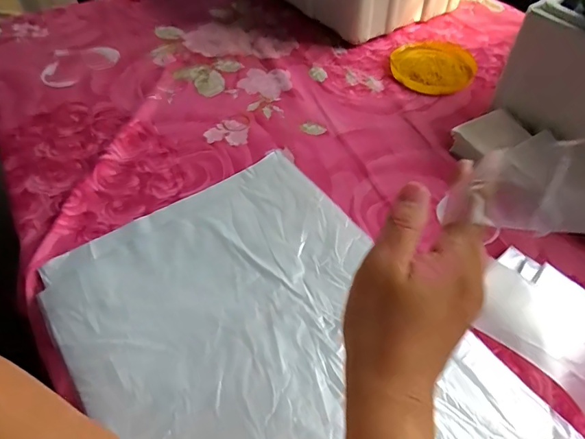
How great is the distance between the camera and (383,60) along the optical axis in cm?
70.6

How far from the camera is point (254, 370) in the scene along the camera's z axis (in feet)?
1.263

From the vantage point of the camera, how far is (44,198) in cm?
54.2

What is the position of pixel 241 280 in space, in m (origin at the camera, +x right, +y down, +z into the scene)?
(-0.053, 0.062, 0.442)

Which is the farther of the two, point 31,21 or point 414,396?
point 31,21

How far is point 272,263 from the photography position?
1.496 feet

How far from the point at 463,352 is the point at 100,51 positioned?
0.748 metres

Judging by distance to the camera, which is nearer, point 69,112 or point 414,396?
point 414,396

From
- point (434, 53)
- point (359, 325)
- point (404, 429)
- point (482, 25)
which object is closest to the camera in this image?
point (404, 429)

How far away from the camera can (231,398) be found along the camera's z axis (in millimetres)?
369

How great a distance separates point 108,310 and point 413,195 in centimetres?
33.1

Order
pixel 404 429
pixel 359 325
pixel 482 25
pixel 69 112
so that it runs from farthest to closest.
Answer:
1. pixel 482 25
2. pixel 69 112
3. pixel 359 325
4. pixel 404 429

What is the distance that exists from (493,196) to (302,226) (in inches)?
11.10

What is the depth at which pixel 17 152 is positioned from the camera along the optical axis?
60.0cm

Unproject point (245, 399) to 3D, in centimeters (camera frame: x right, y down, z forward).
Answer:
(-4.0, 15.3, 36.8)

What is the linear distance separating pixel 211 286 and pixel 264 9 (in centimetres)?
59.4

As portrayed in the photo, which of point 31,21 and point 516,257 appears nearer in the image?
point 516,257

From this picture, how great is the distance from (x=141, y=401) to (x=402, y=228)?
0.284 m

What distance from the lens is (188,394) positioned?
1.217 feet

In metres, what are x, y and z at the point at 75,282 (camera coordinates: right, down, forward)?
(-0.225, 0.065, 0.447)

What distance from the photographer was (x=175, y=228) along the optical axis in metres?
0.484

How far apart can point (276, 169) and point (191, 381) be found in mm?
268

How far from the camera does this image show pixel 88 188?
0.531 metres
